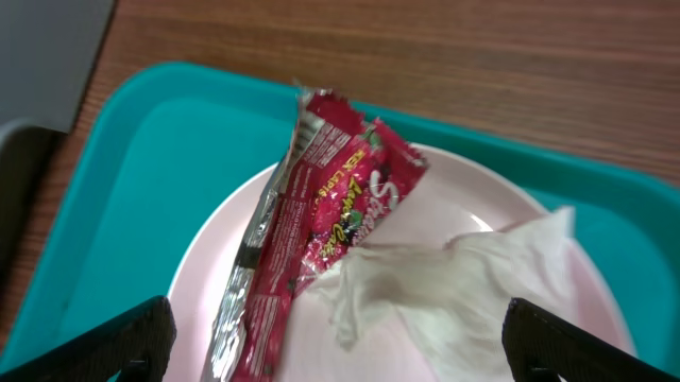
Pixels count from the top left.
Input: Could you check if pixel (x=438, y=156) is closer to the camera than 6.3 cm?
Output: nope
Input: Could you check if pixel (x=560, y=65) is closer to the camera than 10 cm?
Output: nope
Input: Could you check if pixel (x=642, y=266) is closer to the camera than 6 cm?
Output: nope
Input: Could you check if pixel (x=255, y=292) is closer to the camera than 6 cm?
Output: nope
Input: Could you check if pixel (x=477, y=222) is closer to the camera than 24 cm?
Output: yep
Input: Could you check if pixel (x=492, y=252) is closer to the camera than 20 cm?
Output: yep
